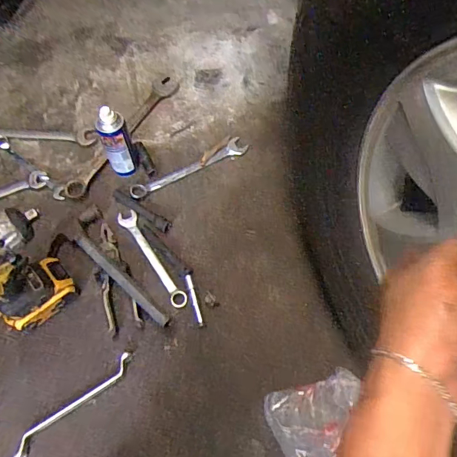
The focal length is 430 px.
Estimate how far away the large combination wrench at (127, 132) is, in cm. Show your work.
Edge pixels: (177, 82), (65, 198)
Actual size parallel to the image plane ≈ 33.6 cm
Apparent size = √((177 − 65)² + (198 − 82)²) = 161 px
Distance = focal length × actual size ÷ apparent size = 430 × 33.6 ÷ 161 = 89.7 cm
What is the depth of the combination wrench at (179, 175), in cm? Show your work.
Edge pixels: (130, 196), (248, 144)
Actual size parallel to the image plane ≈ 25.7 cm
Apparent size = √((248 − 130)² + (196 − 144)²) = 129 px
Distance = focal length × actual size ÷ apparent size = 430 × 25.7 ÷ 129 = 85.7 cm
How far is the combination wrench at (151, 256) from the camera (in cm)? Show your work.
Edge pixels: (122, 213), (185, 307)
Actual size parallel to the image plane ≈ 20.1 cm
Apparent size = √((185 − 122)² + (307 − 213)²) = 113 px
Distance = focal length × actual size ÷ apparent size = 430 × 20.1 ÷ 113 = 76.5 cm
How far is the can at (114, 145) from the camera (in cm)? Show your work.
Edge pixels: (104, 105), (127, 176)
Actual size parallel to the image plane ≈ 13.8 cm
Apparent size = √((127 − 104)² + (176 − 105)²) = 75 px
Distance = focal length × actual size ÷ apparent size = 430 × 13.8 ÷ 75 = 79.1 cm
